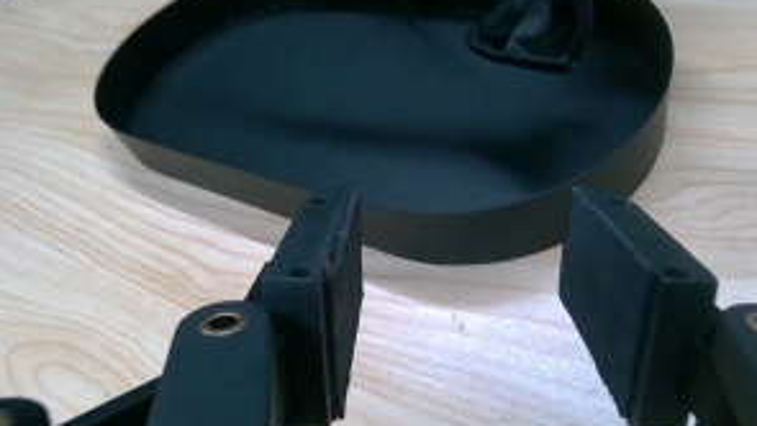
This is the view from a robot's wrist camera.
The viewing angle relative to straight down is 44°.
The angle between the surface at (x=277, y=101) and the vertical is 89°.
